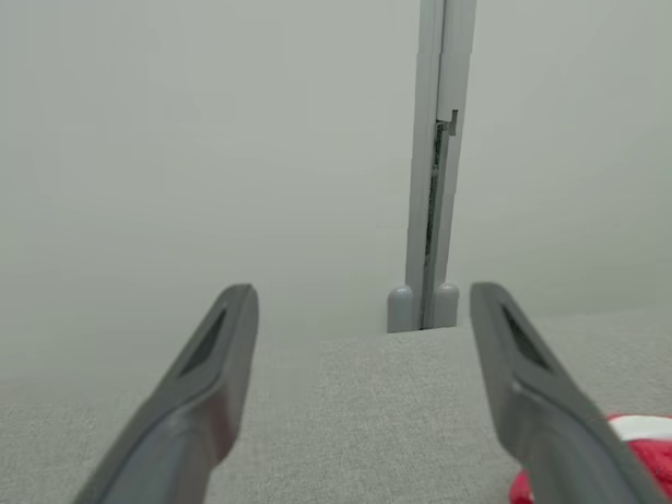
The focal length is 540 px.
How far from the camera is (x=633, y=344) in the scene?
1.439ft

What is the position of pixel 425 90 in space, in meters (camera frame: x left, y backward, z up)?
(-0.114, -0.679, 0.207)

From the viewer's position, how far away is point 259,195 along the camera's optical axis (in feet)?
2.313

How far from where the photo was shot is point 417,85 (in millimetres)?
675

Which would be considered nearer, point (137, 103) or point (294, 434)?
point (294, 434)

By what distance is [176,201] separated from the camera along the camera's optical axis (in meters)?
0.693

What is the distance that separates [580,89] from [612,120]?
73 millimetres

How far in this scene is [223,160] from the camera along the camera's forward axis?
678 millimetres

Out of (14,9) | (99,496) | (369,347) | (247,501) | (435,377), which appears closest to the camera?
(99,496)

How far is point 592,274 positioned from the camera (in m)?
0.838

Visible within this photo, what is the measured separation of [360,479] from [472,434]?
0.267 feet

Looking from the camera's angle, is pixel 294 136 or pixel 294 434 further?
pixel 294 136

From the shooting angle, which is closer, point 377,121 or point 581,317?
point 581,317

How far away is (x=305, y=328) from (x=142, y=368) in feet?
1.208

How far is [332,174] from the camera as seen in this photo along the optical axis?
708 millimetres

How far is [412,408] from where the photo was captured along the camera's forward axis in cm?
37.0

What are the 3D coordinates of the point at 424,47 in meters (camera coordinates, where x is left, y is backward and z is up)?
(-0.109, -0.657, 0.253)

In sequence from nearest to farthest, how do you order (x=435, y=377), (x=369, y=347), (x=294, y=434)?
(x=294, y=434)
(x=435, y=377)
(x=369, y=347)

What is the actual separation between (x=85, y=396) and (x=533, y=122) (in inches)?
24.42

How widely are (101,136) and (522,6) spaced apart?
1.752ft

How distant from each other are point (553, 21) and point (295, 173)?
382 mm

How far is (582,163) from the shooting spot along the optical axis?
0.752 m

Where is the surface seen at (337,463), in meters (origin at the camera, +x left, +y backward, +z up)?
(-0.001, -0.323, -0.128)
